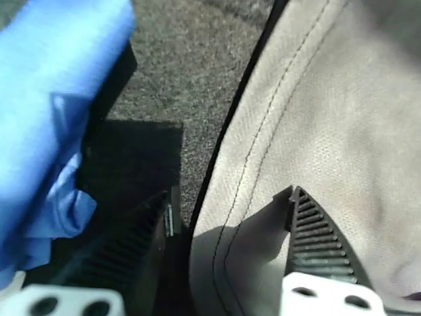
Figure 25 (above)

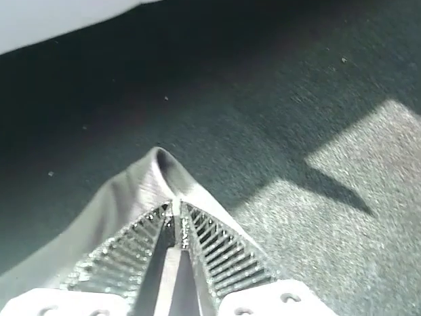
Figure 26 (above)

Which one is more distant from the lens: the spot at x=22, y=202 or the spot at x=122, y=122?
spot at x=122, y=122

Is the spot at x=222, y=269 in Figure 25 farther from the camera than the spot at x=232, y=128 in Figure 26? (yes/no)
No

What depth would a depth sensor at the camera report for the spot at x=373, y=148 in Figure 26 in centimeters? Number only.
21.7

